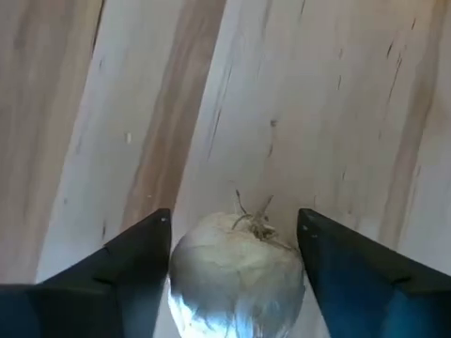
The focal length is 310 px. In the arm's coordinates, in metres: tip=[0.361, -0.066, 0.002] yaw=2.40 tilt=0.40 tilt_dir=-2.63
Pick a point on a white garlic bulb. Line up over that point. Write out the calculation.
White garlic bulb: pixel (236, 272)
Where the gripper would land: (238, 224)
Error right in the picture ≈ -0.005 m
Error up in the picture ≈ -0.010 m
Picture right, in the arm's axes = (cos(yaw), sin(yaw)) = (cos(2.40), sin(2.40)) = (-0.737, 0.675)
Picture up, in the arm's axes = (-sin(yaw), cos(yaw)) = (-0.675, -0.737)
Move = error right × picture right + error up × picture up = -0.005 × (-0.737, 0.675) + (-0.010) × (-0.675, -0.737) = (0.010, 0.004) m
New position = tip + move = (0.361, -0.066) + (0.010, 0.004) = (0.371, -0.062) m
Distance to move = √(0.010² + 0.004²) = 0.011 m
Lined up already (within 0.02 m)? 0.011 < 0.02, so yes
